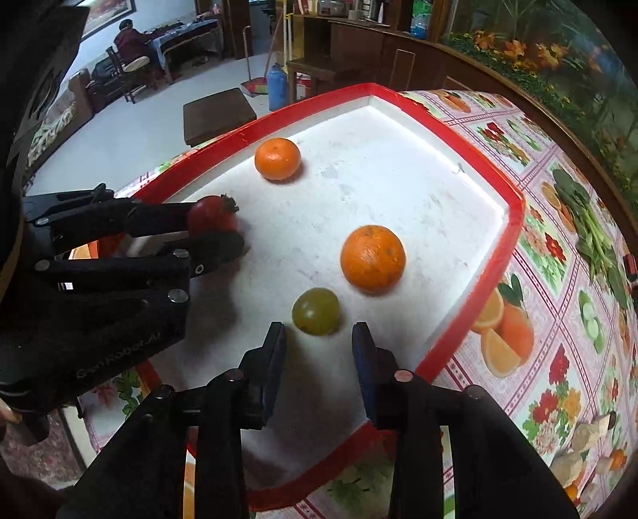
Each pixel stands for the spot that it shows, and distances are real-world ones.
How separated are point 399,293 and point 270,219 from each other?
9.6 cm

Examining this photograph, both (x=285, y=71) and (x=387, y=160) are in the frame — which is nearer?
(x=387, y=160)

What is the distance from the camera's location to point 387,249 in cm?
12.1

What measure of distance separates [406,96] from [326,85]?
101.5 centimetres

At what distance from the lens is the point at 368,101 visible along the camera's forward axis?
0.226 metres

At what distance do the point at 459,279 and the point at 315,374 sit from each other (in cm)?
11.5

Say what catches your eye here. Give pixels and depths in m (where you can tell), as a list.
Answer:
- red-rimmed white tray (514, 224): 0.151 m
- red tomato (211, 216): 0.126 m
- fruit-print tablecloth (558, 359)
- green grape (316, 311): 0.117 m
- person (132, 40)

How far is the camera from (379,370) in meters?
0.084

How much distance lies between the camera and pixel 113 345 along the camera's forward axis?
0.047 meters

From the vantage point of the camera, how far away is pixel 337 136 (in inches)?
8.03

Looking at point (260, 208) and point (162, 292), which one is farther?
point (260, 208)

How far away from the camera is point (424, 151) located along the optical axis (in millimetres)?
205

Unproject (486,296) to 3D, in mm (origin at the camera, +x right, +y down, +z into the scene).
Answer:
(98, 17, 117)

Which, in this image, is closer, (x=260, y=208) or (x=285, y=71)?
(x=260, y=208)

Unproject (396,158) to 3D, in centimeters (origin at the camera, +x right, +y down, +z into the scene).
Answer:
(7.1, -9.7, 19.6)

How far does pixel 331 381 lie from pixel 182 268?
0.093 meters

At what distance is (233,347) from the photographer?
126 millimetres

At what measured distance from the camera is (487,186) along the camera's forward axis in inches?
7.28
